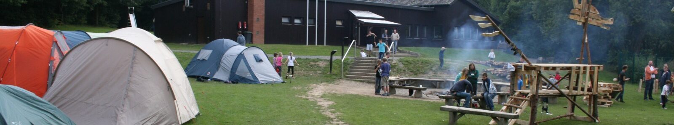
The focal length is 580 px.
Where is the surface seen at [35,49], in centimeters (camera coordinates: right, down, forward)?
(-664, -29, 1266)

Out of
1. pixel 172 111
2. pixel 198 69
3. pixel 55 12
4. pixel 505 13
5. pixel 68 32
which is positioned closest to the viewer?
pixel 172 111

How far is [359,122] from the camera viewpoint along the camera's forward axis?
1073 cm

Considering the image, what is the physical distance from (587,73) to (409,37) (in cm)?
2598

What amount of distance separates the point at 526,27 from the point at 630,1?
9.48 m

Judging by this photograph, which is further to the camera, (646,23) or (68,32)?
(646,23)

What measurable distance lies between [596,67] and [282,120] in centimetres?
597

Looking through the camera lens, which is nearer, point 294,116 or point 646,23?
point 294,116

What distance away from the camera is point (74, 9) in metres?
46.4

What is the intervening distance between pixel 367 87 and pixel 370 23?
1205cm

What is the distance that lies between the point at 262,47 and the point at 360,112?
1754cm

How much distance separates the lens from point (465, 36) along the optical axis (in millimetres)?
38969

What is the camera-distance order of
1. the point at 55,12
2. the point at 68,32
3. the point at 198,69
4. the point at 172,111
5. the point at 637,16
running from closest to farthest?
the point at 172,111 → the point at 68,32 → the point at 198,69 → the point at 637,16 → the point at 55,12

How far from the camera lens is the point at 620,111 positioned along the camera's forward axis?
14219 millimetres

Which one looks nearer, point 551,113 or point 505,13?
point 551,113

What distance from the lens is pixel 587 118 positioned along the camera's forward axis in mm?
11555

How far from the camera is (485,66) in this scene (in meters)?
25.2

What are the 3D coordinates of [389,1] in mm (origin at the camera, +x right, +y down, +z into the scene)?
(3778, -4406, 41781)

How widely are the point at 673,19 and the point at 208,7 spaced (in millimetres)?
23331

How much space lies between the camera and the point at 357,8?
3444 centimetres

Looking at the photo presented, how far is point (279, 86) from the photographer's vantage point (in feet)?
58.0

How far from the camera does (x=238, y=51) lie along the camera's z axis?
62.8 feet

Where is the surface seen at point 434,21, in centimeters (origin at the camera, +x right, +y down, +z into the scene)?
(634, -268, 3738)
